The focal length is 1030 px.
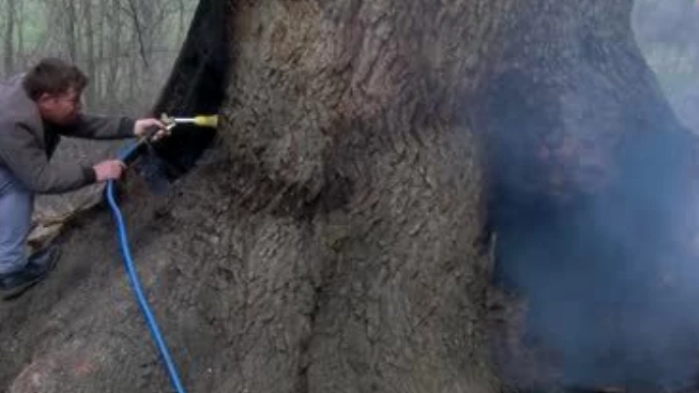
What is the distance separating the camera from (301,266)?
4.48 m

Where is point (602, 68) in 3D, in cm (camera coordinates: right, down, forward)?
(131, -66, 534)

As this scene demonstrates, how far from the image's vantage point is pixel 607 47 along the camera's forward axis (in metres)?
5.39

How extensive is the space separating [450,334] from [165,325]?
1240 millimetres

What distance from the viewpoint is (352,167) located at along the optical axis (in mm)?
4462

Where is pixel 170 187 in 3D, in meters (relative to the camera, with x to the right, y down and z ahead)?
(-0.84, -0.04, 4.82)

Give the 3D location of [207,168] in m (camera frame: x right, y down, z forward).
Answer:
(-0.65, -0.13, 4.71)

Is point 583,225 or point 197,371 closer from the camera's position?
point 197,371

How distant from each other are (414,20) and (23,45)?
37.4 ft

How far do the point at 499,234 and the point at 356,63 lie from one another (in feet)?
5.05

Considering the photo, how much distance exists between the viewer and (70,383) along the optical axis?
13.5 ft

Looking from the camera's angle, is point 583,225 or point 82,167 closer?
point 82,167

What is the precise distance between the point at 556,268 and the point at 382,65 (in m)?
1.93

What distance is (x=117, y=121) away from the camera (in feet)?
16.5

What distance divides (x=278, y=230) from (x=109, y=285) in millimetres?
798

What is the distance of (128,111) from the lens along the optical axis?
14575mm

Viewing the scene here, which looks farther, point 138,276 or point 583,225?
point 583,225

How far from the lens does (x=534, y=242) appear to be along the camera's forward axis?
18.5 ft

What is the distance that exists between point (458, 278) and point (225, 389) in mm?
1146

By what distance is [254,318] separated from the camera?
14.5 feet

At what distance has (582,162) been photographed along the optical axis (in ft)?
17.2
